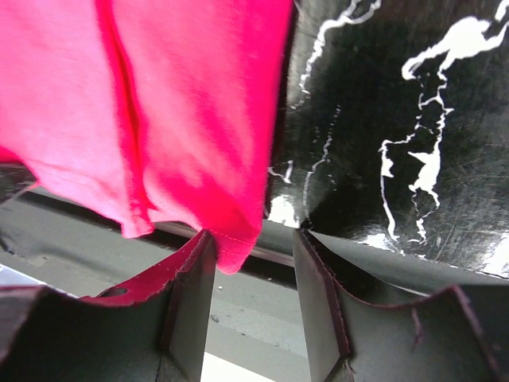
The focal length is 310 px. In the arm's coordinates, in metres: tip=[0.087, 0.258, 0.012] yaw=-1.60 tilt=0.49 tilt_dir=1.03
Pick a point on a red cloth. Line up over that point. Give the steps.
Red cloth: pixel (138, 103)
Spot straight below the gripper: (254, 234)
Gap right in the image ≈ -0.046 m
Gap up in the image ≈ 0.061 m
Image right, in the arm's axes = (cos(yaw), sin(yaw)) = (cos(-1.60), sin(-1.60)) = (-0.029, -1.000)
Image up, in the arm's axes = (-sin(yaw), cos(yaw)) = (1.000, -0.029)
Move = gap right × image right + gap up × image up = -0.046 × (-0.029, -1.000) + 0.061 × (1.000, -0.029) = (0.062, 0.044) m
New position = tip + move = (0.087, 0.258) + (0.062, 0.044) = (0.149, 0.302) m
Length of the move = √(0.062² + 0.044²) = 0.076 m
Lined up before moving (within 0.02 m)? 0.076 ≥ 0.02, so no
